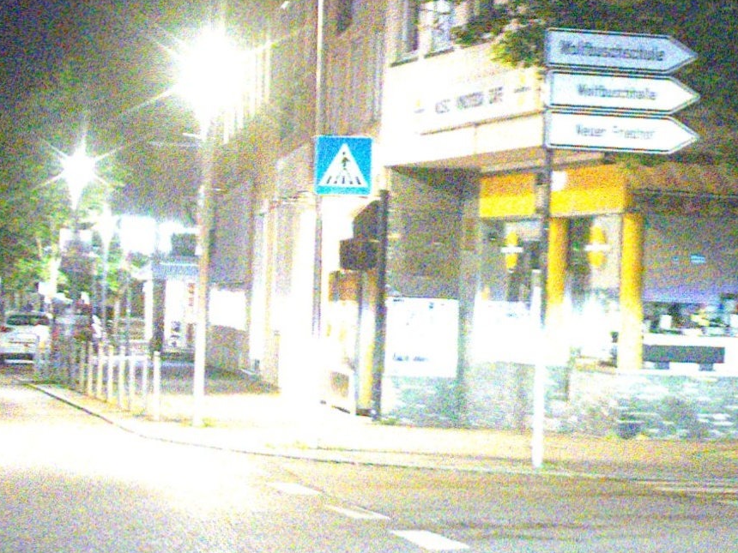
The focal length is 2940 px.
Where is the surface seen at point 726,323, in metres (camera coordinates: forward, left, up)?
(34.49, -4.20, -0.55)

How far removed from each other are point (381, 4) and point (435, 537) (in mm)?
25847

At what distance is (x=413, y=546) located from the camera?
16984 mm

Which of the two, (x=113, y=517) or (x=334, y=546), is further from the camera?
(x=113, y=517)

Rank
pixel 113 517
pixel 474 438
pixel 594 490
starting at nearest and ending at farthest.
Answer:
pixel 113 517 → pixel 594 490 → pixel 474 438

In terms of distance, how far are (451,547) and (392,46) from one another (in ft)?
85.9

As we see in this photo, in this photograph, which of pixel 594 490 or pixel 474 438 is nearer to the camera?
pixel 594 490

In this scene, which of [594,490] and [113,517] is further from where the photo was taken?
[594,490]

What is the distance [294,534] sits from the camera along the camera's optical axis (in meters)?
18.0

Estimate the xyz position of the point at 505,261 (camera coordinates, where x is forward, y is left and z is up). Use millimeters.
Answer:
(38283, -1788, 198)

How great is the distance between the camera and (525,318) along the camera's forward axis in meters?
39.1

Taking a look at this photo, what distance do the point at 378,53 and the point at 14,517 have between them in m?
26.4

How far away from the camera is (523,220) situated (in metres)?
38.4

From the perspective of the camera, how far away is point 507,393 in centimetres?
3811

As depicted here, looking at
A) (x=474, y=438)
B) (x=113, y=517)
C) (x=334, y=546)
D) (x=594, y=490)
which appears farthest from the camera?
(x=474, y=438)

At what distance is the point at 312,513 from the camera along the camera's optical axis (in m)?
19.8

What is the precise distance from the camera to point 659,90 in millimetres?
26555

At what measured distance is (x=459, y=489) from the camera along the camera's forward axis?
2292cm

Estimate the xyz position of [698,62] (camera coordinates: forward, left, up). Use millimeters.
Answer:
(26610, -2996, 1934)

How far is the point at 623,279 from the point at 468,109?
332cm

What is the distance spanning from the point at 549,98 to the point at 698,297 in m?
2.81

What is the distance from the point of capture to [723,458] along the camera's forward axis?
28.2 meters

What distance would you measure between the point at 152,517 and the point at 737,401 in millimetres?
14421
